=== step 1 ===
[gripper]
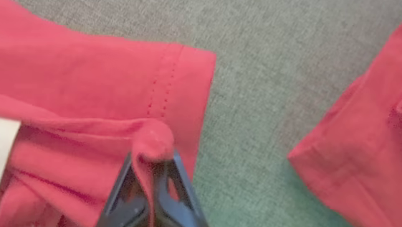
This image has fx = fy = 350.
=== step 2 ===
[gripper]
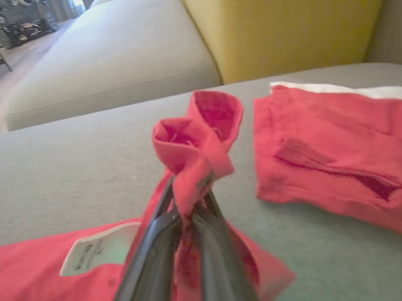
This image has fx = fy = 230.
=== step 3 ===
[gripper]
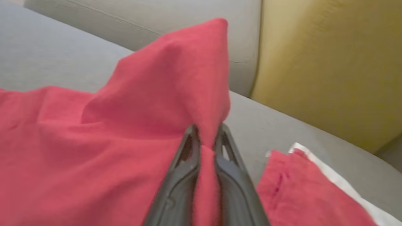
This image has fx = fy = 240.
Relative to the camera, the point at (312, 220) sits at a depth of 19.0 cm.
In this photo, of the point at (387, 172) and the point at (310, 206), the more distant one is the point at (387, 172).
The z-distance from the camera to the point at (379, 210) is 23.8 cm.
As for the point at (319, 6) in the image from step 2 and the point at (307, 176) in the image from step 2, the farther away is the point at (319, 6) in the image from step 2.
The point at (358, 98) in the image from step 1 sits 13.2 cm from the camera.
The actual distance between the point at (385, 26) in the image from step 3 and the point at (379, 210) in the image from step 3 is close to 28.3 cm.
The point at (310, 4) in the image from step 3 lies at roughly 41.5 cm from the camera.
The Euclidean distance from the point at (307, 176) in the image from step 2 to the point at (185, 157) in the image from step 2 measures 12.9 cm.
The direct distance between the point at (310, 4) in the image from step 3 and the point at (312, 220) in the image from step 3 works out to 37.3 cm.
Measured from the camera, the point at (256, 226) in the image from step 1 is 13.9 cm away.
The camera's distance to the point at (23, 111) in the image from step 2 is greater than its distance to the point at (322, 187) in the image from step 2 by 35.9 cm.
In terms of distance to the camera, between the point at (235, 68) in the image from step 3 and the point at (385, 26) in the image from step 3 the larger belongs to the point at (235, 68) in the image from step 3.
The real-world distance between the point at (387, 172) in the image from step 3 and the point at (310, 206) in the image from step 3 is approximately 27.2 cm.
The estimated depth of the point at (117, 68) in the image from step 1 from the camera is 11.6 cm.
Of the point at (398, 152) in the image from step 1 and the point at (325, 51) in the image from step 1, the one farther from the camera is the point at (325, 51) in the image from step 1.
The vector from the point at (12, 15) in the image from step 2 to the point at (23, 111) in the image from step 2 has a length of 302.6 cm.
